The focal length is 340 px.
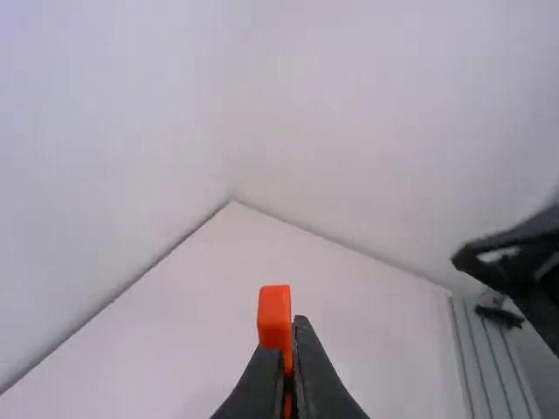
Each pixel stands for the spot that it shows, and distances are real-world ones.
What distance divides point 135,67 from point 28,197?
9.10 inches

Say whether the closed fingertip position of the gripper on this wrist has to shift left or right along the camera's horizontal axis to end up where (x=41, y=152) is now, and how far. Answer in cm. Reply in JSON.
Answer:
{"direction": "left", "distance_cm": 29.3}

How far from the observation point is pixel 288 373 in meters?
0.074

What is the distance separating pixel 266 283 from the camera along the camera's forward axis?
0.781 m

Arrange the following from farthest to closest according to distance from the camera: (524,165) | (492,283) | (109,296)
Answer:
1. (524,165)
2. (109,296)
3. (492,283)

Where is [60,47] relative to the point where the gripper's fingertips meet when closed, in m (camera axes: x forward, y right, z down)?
(0.282, -0.253, -0.219)

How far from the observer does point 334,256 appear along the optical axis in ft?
3.124

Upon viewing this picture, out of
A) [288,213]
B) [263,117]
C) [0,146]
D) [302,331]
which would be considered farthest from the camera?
[288,213]

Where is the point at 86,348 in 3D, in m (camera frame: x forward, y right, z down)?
(0.534, -0.316, 0.215)

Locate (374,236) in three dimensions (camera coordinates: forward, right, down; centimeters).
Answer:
(97.3, 24.9, 6.6)

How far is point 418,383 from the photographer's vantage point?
0.649 meters

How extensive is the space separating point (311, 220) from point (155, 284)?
0.487m

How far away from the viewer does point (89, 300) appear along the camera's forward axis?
583mm

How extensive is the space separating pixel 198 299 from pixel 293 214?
1.416 feet

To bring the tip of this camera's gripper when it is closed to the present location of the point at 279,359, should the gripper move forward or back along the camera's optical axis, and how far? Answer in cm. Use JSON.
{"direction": "back", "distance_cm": 2.5}

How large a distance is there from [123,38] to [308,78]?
1.591 feet

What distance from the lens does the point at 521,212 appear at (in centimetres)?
82.3

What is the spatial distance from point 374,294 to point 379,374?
0.233 meters

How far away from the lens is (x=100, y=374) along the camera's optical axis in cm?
50.5

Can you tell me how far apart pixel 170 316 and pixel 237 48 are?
58.5 centimetres

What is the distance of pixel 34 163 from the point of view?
39.8 cm

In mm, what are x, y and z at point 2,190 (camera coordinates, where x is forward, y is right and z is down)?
(372, -314, -24)

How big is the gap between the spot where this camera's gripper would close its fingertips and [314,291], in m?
0.721

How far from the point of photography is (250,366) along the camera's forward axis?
0.068m

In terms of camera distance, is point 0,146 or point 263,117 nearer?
point 0,146

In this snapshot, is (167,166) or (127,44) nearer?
(127,44)

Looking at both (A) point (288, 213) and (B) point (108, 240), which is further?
(A) point (288, 213)
